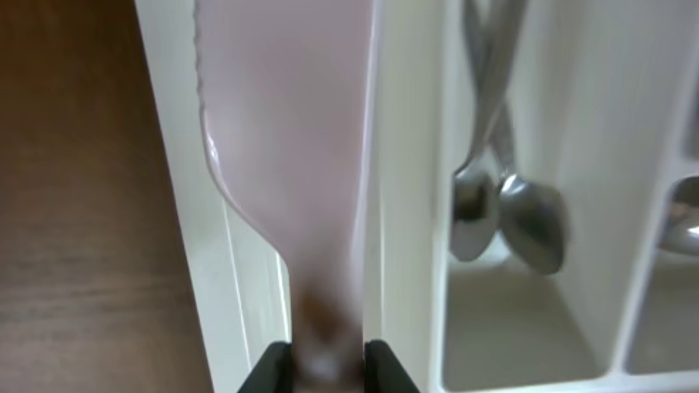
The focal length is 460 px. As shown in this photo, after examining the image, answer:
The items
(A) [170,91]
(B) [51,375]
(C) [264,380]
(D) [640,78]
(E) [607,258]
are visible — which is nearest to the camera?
(C) [264,380]

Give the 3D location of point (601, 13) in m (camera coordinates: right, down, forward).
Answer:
(0.094, -0.068, 0.174)

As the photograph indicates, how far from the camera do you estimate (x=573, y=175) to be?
0.662 feet

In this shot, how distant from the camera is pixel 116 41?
17.9 cm

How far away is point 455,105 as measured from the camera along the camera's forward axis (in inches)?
7.93

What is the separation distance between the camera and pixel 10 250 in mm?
207

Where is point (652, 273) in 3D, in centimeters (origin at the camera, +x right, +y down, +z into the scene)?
(15.8, 4.0, 24.3)

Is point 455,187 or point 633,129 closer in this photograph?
point 633,129

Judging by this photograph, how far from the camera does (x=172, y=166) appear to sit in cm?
15.2

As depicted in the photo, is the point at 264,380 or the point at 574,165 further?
the point at 574,165

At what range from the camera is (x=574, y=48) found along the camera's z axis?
0.189m

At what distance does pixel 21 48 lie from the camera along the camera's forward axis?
176mm

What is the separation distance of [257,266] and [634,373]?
17.6 cm

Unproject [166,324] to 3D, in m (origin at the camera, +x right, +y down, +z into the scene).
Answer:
(-0.093, 0.065, 0.230)

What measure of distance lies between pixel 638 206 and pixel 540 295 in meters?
0.073

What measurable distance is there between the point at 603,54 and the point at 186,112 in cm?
15.4

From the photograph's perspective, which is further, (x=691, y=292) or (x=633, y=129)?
(x=691, y=292)

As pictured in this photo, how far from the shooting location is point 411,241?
173 mm

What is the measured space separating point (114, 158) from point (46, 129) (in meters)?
0.029

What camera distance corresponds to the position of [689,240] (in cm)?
22.5

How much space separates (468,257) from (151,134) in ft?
0.522

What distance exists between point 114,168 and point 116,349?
100mm

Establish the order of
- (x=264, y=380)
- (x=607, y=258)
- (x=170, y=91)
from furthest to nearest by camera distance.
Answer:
(x=607, y=258) > (x=170, y=91) > (x=264, y=380)
